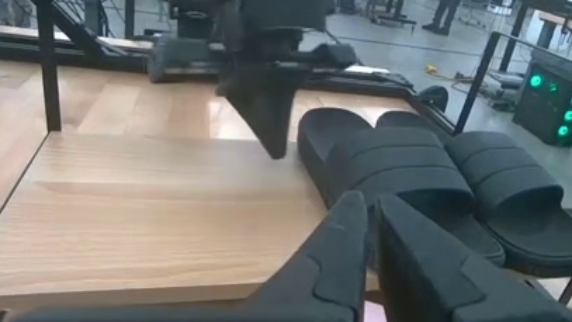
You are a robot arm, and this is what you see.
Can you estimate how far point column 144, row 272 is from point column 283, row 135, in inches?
7.1 inches
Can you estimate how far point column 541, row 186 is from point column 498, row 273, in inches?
12.3 inches
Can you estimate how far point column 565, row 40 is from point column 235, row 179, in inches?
150.0 inches
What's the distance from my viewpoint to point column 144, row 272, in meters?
0.270 meters
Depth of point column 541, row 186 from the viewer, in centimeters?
33.1 centimeters
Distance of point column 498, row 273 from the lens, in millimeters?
64 millimeters
